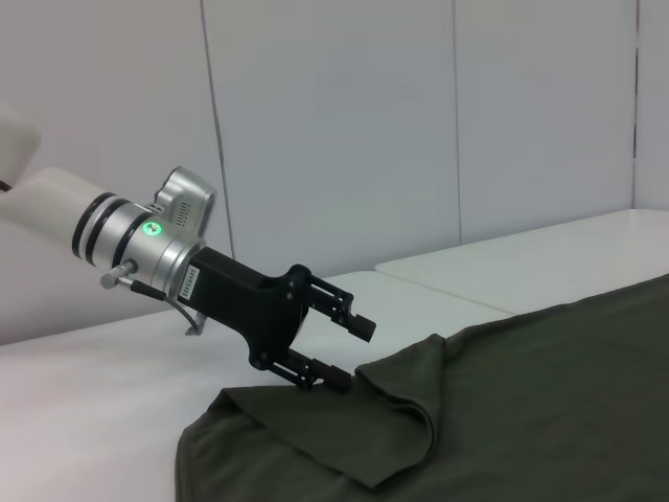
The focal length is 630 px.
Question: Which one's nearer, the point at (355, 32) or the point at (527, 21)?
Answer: point at (355, 32)

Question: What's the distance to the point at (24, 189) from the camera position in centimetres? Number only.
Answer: 48.9

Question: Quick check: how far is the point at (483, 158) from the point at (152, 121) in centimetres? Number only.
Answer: 53.3

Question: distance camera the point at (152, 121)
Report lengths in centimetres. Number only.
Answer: 77.5

